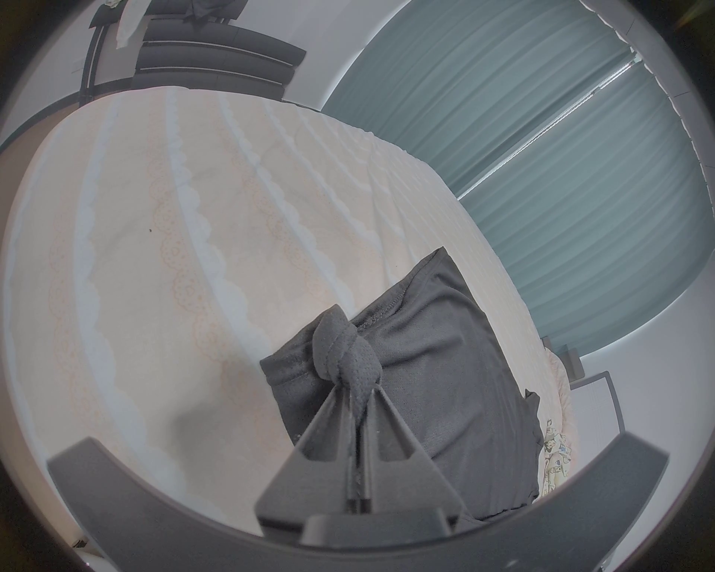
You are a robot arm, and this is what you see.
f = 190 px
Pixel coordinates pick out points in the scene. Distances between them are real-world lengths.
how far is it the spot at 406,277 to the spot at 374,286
approx. 0.056m
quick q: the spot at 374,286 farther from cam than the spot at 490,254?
no
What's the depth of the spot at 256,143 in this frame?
approx. 0.179m
